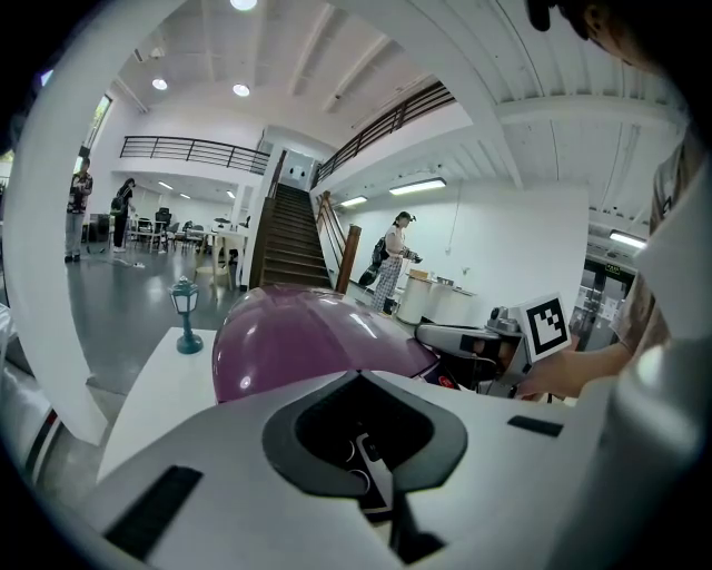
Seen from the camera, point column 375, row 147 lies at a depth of 2.4 metres.
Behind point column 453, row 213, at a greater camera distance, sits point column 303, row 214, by 1.8 metres.
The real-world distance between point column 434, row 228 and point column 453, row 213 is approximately 0.4 metres.
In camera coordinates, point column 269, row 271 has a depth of 2.5 metres.
